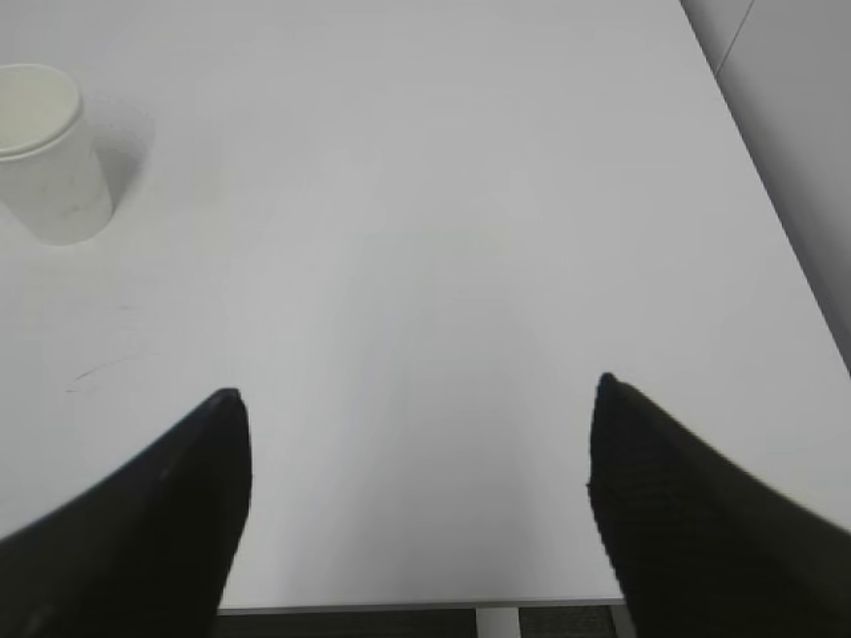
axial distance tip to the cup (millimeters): 272
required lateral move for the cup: left
